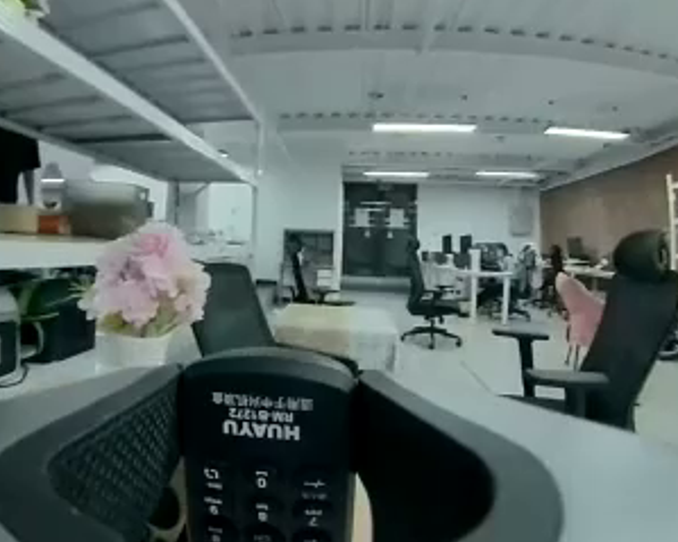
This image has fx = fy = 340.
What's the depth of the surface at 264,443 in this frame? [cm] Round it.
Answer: Close to 11cm.
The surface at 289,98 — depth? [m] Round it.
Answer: Roughly 3.89m.
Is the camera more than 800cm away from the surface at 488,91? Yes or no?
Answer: No.
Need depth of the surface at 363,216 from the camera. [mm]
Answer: Estimated at 5049mm.
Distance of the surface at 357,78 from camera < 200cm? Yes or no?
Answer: No.
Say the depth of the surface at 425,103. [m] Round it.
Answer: I'd estimate 3.98m.
